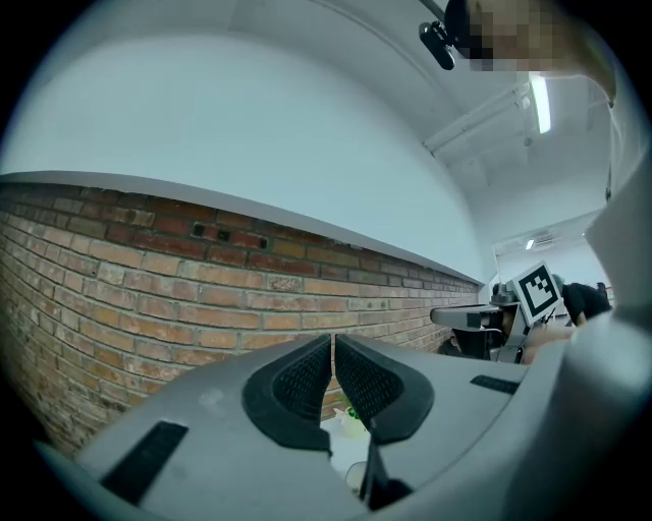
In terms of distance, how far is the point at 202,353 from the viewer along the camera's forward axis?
30.2 centimetres

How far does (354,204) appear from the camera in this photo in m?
0.48

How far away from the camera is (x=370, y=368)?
7.1 cm

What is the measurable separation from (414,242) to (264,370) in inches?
28.71

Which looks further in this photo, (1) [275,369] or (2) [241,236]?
(2) [241,236]

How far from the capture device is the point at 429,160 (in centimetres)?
118.2

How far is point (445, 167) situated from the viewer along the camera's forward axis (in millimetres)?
1595

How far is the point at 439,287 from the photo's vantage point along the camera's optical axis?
3.285 feet

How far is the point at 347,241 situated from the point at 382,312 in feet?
1.20

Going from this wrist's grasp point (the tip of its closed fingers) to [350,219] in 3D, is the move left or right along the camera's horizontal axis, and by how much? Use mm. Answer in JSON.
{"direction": "right", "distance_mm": 63}

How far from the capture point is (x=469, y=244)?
1.35 meters

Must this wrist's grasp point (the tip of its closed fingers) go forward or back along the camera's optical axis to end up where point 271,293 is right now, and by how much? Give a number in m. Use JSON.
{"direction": "forward", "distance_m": 0.326}

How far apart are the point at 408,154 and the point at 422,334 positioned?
1.21m

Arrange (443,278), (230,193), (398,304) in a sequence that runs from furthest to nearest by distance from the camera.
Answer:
1. (443,278)
2. (398,304)
3. (230,193)

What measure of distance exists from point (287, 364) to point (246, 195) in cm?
35.9

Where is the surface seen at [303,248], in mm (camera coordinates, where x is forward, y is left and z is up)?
(515, 84, 38)

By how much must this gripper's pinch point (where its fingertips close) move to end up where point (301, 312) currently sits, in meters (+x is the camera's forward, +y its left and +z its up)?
(0.360, 0.094, -0.115)

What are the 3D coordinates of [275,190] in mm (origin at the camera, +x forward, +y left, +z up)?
(353, 130, 172)

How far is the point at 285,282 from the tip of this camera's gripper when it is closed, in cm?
38.1

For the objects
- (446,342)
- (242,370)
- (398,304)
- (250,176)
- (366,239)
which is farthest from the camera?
(446,342)

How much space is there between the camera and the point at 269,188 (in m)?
0.34

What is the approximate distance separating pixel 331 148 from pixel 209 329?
2.286 feet

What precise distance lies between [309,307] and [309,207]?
31.2cm

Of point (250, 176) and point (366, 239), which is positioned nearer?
point (250, 176)

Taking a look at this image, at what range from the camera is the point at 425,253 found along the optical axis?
685 mm

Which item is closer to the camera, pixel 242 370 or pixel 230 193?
pixel 242 370

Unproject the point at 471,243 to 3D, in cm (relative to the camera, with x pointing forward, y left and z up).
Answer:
(143.5, -170.1, 19.4)
